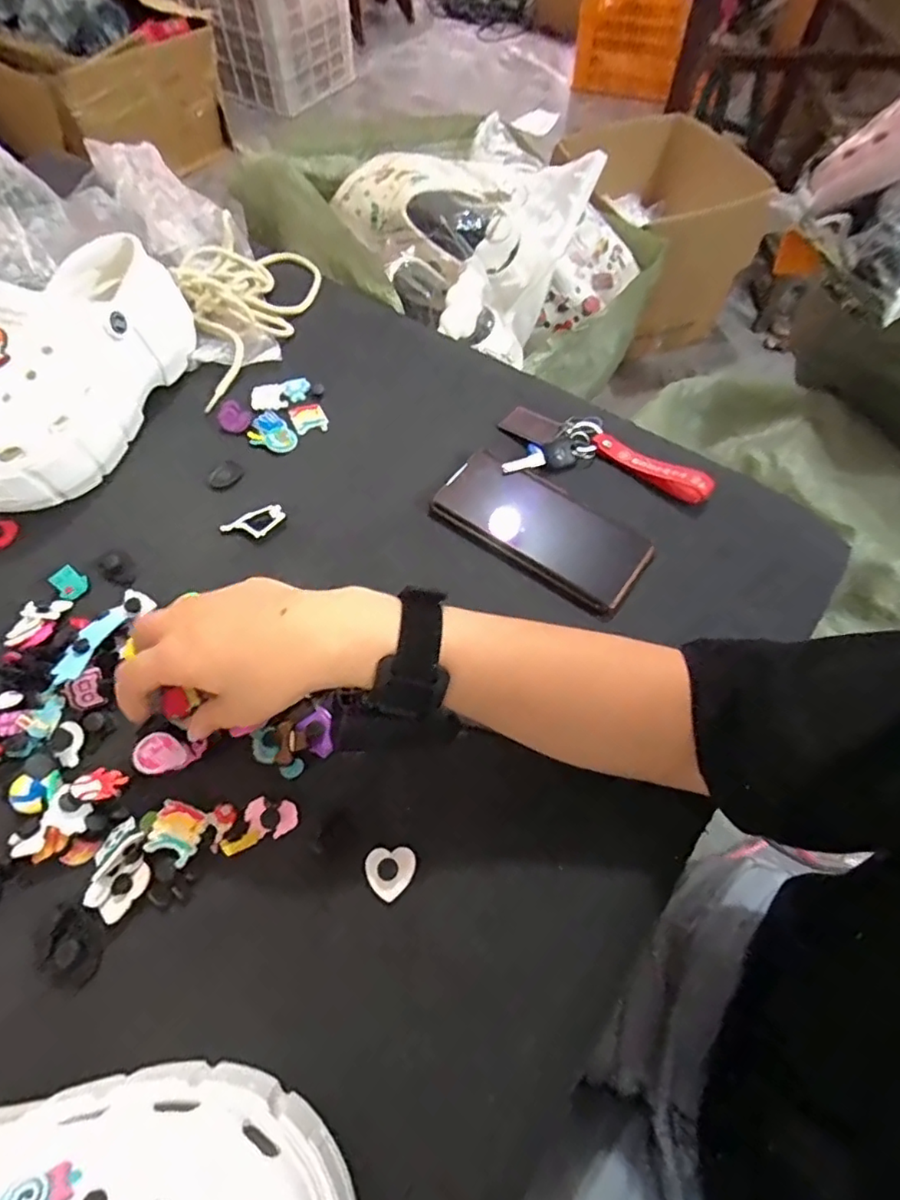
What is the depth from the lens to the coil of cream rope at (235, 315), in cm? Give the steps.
Edges: (209, 245), (209, 414)
Real size across the line of sight ≈ 15.9 cm
Apparent size = 414 − 245 = 169 px
Focal length ≈ 590 px
Depth = focal length × real size ÷ apparent size = 590 × 15.9 ÷ 169 = 55.5 cm
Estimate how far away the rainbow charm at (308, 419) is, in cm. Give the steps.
Edges: (290, 422), (326, 415)
Real size across the line of sight ≈ 3.1 cm
Apparent size = √((326 − 290)² + (422 − 415)²) = 37 px
Depth = focal length × real size ÷ apparent size = 590 × 3.1 ÷ 37 = 49.4 cm
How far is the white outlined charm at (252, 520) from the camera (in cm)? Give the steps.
Edges: (222, 534), (281, 506)
Real size across the line of sight ≈ 5.0 cm
Apparent size = √((281 − 222)² + (534 − 506)²) = 65 px
Depth = focal length × real size ÷ apparent size = 590 × 5.0 ÷ 65 = 45.4 cm
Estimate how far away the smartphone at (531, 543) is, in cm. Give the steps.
Edges: (452, 475), (633, 587)
Real size across the line of sight ≈ 16.2 cm
Apparent size = √((633 − 452)² + (587 − 475)²) = 213 px
Depth = focal length × real size ÷ apparent size = 590 × 16.2 ÷ 213 = 44.9 cm
